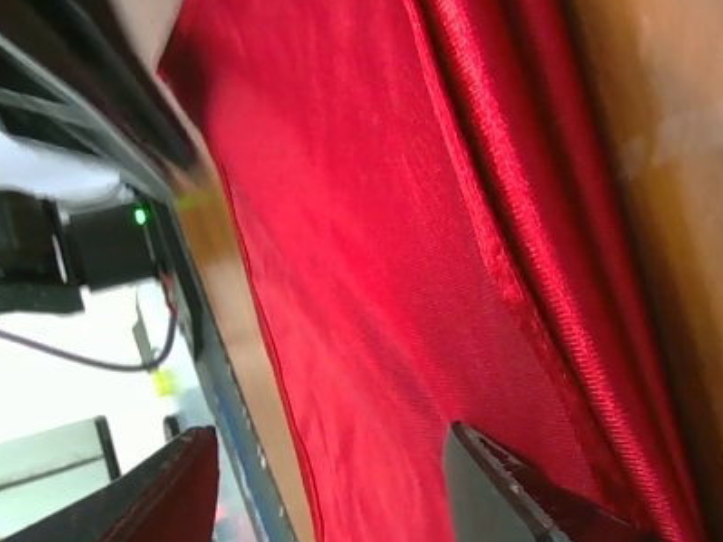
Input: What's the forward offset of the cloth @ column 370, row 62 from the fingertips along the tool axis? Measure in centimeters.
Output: About 5.6 centimeters along the axis.
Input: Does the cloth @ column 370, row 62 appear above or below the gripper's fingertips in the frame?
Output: In the frame, the cloth @ column 370, row 62 is above the gripper's fingertips.
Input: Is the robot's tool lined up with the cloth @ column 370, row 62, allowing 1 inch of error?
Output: no
